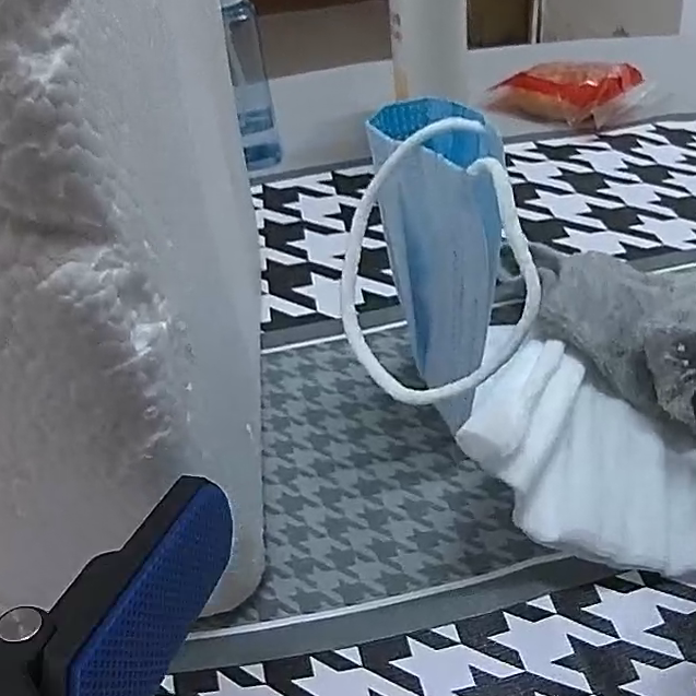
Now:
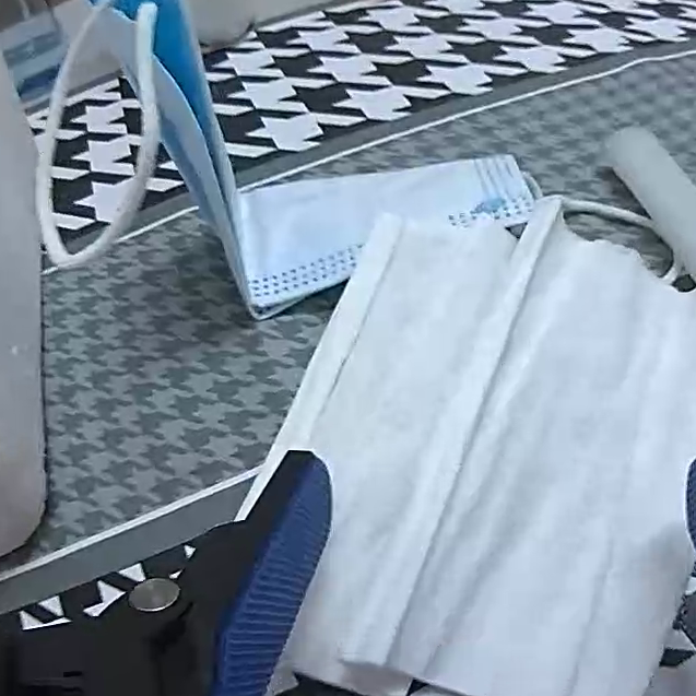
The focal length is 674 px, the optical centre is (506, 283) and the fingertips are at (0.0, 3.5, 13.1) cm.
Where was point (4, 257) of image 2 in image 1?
[240, 335]
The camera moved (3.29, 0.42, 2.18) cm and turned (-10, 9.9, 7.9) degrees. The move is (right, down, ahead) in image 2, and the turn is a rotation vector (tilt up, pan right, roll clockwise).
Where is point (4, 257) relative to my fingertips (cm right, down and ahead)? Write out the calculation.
Match in image 1: (240, 335)
Lens distortion: too large to triangulate
Depth ~ 15.3 cm
Right of the camera ~ -14.3 cm
Down from the camera ~ -0.7 cm
Offset = (right, down, depth) - fingertips = (-14.3, -0.7, 15.3) - (0.0, 3.5, 13.1) = (-14.3, -4.2, 2.2) cm
Between the fingers? no
